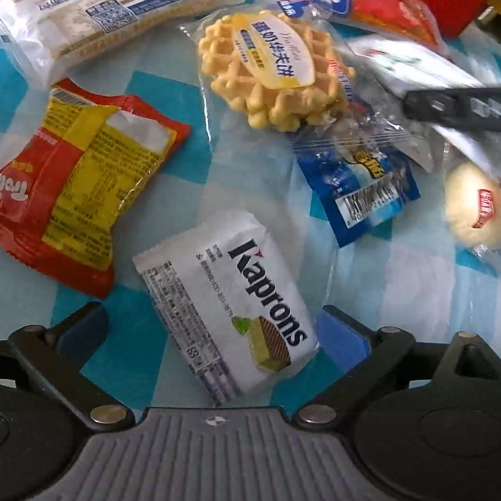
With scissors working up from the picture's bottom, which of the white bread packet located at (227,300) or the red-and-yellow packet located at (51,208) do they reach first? the white bread packet
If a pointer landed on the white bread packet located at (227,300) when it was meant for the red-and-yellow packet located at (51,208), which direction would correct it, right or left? left
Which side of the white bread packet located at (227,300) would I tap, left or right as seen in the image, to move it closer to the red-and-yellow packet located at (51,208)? right
